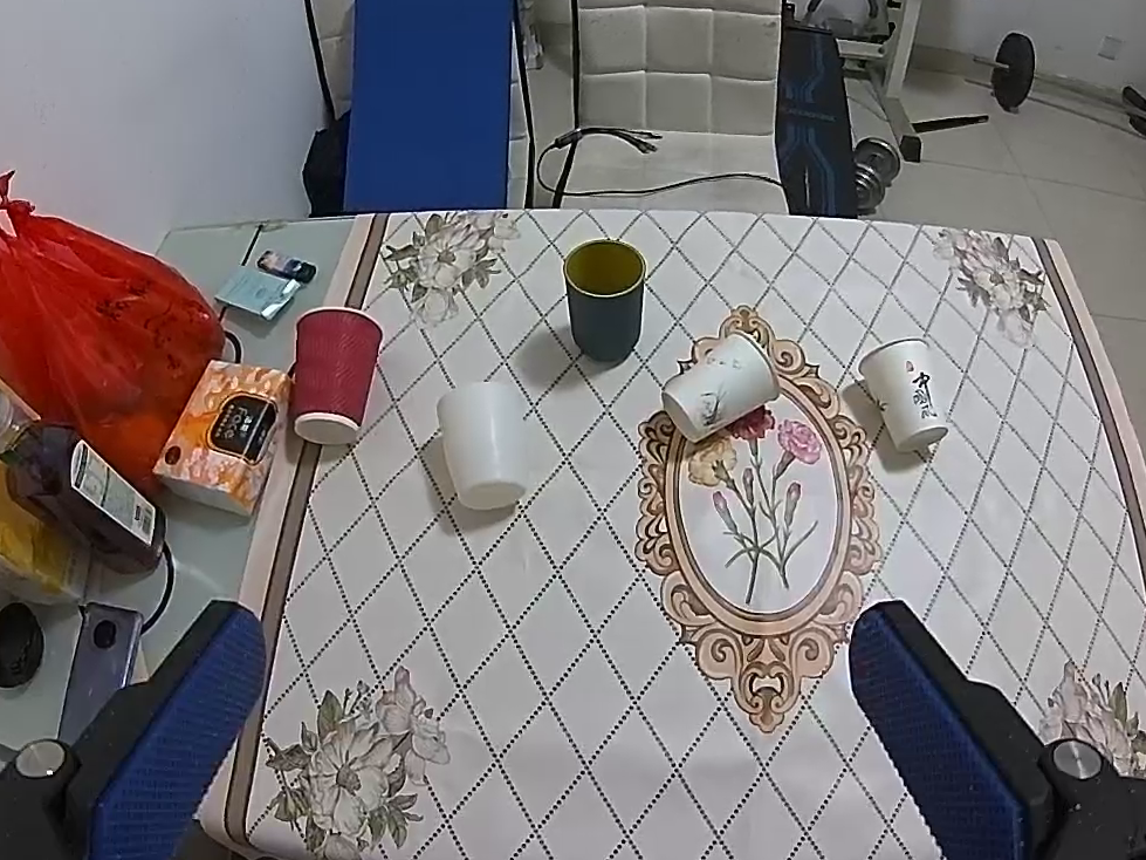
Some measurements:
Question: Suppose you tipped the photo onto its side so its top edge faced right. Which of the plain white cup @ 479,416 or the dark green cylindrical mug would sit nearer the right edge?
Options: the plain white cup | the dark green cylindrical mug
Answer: the dark green cylindrical mug

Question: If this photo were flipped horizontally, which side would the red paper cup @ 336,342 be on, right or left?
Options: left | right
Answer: right

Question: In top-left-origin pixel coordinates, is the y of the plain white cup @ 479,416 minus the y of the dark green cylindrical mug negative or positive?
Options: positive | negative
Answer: positive

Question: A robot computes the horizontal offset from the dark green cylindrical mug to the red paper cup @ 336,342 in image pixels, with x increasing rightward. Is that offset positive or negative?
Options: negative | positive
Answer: negative

